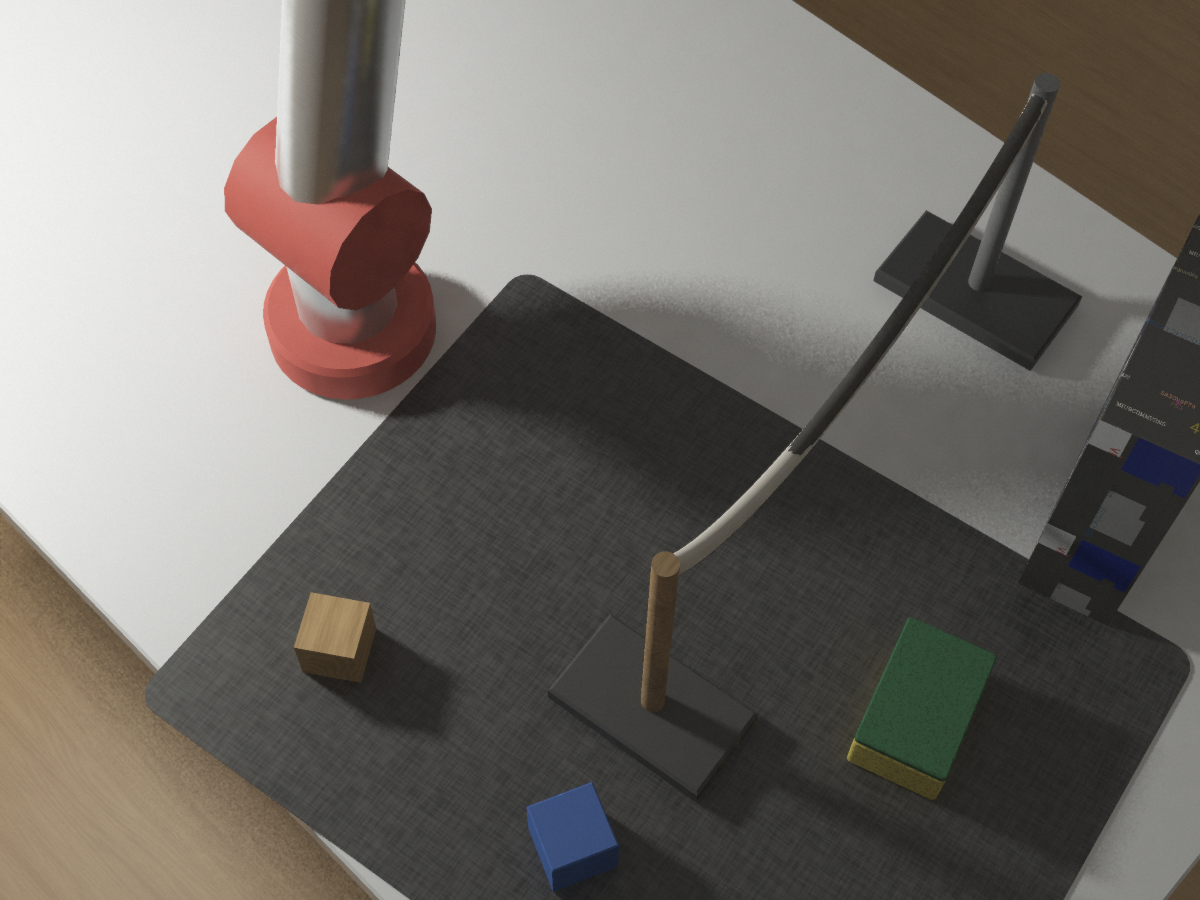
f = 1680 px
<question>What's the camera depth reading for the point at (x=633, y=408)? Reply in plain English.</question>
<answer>The distance from the camera to the point at (x=633, y=408) is 113.3 cm.</answer>
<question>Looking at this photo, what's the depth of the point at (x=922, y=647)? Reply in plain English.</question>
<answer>The point at (x=922, y=647) is at a depth of 100.3 cm.</answer>
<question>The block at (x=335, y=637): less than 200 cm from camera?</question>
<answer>Yes.</answer>
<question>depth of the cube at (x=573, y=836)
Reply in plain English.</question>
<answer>The depth of the cube at (x=573, y=836) is 94.0 cm.</answer>
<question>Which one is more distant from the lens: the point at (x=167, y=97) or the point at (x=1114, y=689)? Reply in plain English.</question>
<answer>Between the point at (x=1114, y=689) and the point at (x=167, y=97), the one that lies farther from the camera is the point at (x=167, y=97).</answer>
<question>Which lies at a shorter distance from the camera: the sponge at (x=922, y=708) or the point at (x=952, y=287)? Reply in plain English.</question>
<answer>Between the sponge at (x=922, y=708) and the point at (x=952, y=287), the one closer to the camera is the sponge at (x=922, y=708).</answer>
